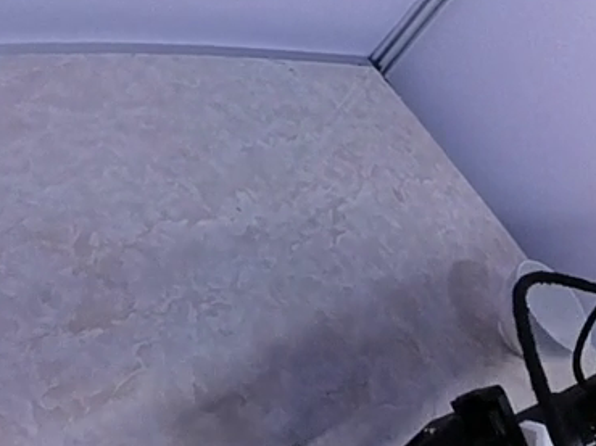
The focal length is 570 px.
The spot at pixel (521, 385) is at a depth of 549 mm.
The distance separating the spot at pixel (469, 81) and the spot at pixel (250, 29) is roughly 357 mm.
The depth of the spot at pixel (406, 237) is 611 mm.
